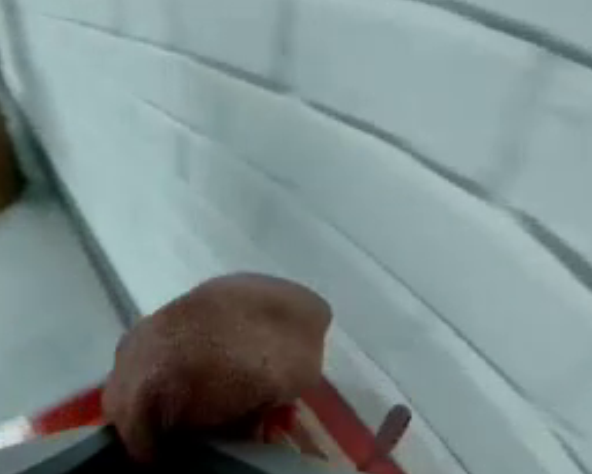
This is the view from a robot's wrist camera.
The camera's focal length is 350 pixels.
Query: Point [38, 149] or point [361, 176], which one's closer?
Result: point [361, 176]
Query: Tell me how far into the scene point [255, 387] sits, measured from the camera.
Result: 98mm
Query: I want to know how far point [290, 5] is from the camera.
Result: 173mm
Query: Compare the depth of point [165, 112] and point [3, 181]. Which is farther?
Result: point [3, 181]
Query: How far off is point [459, 271] from whoever took this picture?
Result: 163mm
Query: Tell me how far it is between point [165, 112] and point [361, 176].
Result: 217mm
